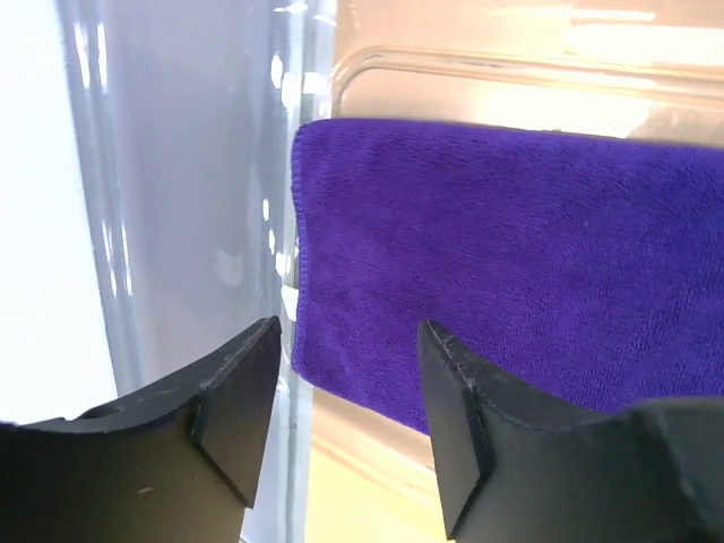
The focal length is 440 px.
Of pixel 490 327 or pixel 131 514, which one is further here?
pixel 490 327

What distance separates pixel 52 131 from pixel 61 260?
55 millimetres

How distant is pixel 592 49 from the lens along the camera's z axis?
157 millimetres

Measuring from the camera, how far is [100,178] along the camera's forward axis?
0.190m

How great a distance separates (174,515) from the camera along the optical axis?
0.283 ft

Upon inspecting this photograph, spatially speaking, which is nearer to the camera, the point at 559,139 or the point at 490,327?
the point at 559,139

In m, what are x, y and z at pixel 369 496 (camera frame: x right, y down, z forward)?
(0.003, 0.146, 0.295)

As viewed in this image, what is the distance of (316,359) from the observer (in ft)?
0.825

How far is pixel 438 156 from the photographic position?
0.181 m

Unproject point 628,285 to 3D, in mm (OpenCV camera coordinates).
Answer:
(93, 3, 156)

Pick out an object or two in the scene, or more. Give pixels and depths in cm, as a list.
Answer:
- folded purple towel (509, 259): 17.7 cm

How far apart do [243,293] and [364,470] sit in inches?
5.58

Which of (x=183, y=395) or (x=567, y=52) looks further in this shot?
(x=567, y=52)

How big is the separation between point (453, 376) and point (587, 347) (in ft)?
0.273

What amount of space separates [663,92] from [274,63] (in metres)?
0.166

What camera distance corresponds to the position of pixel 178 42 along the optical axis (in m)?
0.181

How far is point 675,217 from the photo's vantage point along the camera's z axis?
142mm

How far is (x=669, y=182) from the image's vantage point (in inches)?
5.58
